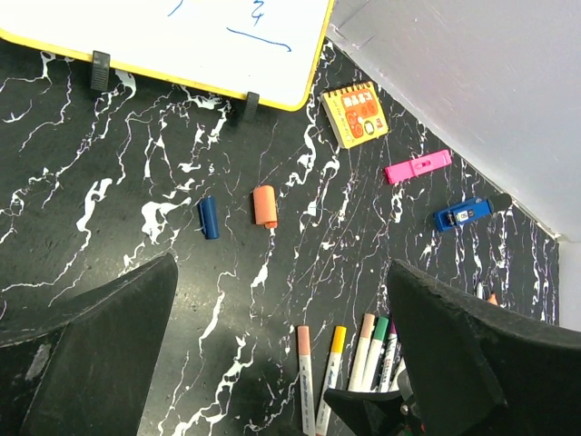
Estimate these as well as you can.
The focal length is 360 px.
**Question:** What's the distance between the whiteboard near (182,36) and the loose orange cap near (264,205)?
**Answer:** 7.0 inches

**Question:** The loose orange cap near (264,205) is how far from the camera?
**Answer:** 14.9 inches

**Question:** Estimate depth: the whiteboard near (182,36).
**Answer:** 12.8 inches

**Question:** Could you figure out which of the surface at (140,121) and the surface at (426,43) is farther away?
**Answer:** the surface at (426,43)

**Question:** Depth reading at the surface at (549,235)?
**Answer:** 31.8 inches

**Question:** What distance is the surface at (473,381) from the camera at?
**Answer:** 3.2 inches

